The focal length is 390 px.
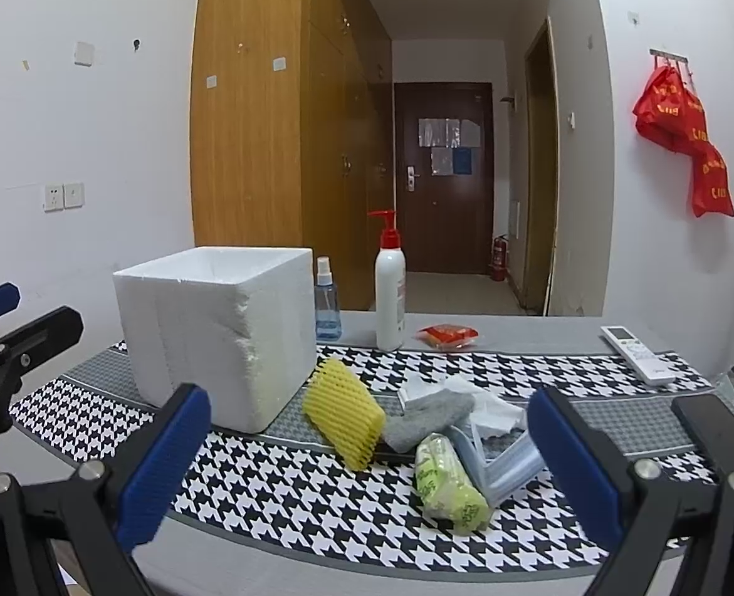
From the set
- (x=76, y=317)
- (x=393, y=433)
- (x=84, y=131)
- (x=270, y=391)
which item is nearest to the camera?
(x=76, y=317)

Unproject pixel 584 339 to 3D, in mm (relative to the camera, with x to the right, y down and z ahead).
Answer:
(353, 72, 553)

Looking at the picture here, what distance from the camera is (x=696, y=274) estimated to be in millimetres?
1165

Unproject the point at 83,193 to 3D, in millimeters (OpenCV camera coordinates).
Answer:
(-1004, -351, 1046)

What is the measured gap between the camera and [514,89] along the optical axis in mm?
2910

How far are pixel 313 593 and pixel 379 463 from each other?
146 mm

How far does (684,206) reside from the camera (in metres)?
1.11

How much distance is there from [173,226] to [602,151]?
74.24 inches

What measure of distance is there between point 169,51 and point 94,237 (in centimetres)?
91.6

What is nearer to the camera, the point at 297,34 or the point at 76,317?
the point at 76,317

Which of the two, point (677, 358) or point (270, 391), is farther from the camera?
point (677, 358)

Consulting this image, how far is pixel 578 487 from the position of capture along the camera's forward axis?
0.07m

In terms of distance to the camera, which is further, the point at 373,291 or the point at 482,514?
the point at 373,291

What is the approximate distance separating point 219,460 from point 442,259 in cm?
385.4

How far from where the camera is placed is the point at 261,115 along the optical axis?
1.49m

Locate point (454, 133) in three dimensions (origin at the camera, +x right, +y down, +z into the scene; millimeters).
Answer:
(903, -1674, 3614)

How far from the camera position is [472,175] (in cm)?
370.4

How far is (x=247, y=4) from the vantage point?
1.34m

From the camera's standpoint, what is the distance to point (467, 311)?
9.530 ft

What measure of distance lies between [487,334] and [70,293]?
129.5cm

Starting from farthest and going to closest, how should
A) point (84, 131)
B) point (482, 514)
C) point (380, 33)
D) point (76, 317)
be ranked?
1. point (380, 33)
2. point (84, 131)
3. point (482, 514)
4. point (76, 317)

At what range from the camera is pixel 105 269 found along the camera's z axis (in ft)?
3.94

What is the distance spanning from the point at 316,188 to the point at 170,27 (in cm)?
108.7
